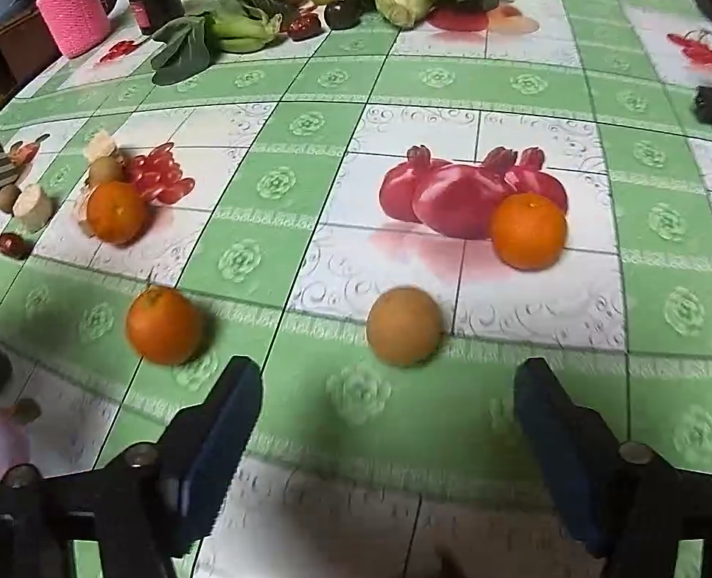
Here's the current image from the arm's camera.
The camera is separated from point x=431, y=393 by 6.1in.
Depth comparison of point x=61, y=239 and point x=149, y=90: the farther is point x=149, y=90.
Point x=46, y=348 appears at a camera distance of 7.6in.
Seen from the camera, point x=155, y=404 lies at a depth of 6.6in.
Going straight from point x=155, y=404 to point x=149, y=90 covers 10.8in.
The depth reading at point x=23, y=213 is 9.3in.
